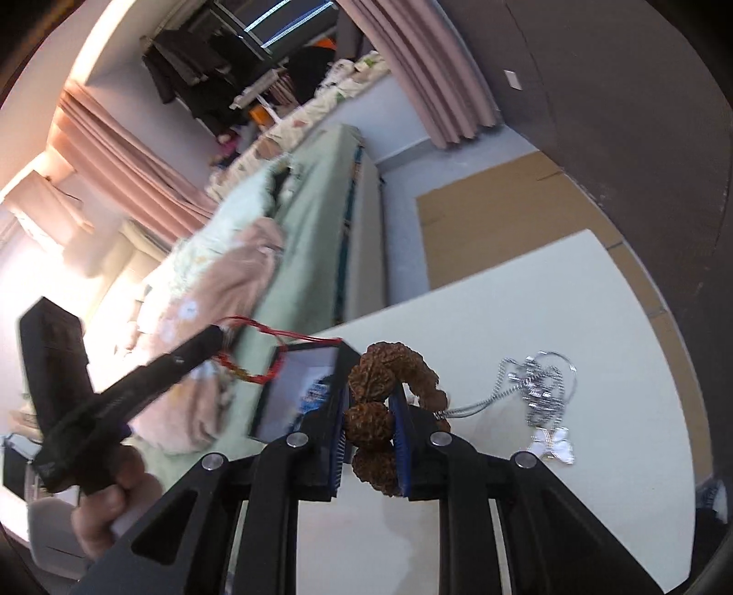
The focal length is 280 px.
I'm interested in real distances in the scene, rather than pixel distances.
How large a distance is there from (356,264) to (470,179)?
0.789 m

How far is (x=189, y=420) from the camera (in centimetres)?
39.2

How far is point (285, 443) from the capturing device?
76 millimetres

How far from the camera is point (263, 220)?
68.5 cm

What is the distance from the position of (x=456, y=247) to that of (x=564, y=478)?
0.919m

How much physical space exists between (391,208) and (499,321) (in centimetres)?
123.6

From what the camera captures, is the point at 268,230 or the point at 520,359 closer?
the point at 520,359

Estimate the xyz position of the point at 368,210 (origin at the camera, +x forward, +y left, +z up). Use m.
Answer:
(1.053, -0.007, 0.405)

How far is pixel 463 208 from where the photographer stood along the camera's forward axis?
1061 mm

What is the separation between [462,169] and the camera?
1218mm

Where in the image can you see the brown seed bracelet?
(383, 389)

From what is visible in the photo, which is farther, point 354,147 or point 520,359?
point 354,147

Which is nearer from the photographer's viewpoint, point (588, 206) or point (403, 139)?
point (588, 206)

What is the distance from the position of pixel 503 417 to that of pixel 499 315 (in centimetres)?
10.0

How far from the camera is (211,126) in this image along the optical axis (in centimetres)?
158.3

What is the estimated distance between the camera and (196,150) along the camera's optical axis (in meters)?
1.778

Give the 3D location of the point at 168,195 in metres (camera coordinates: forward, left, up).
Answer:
(1.534, 1.434, 0.860)

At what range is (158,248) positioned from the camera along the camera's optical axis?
1959mm
